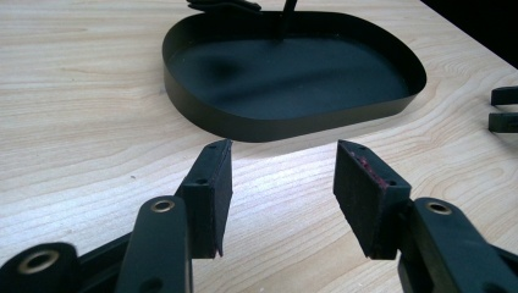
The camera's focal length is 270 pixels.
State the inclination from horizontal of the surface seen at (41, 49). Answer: 0 degrees
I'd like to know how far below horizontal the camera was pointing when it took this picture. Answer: 51 degrees
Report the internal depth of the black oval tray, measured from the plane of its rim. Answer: 0.027 m
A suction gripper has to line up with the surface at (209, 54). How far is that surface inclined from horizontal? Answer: 1 degree
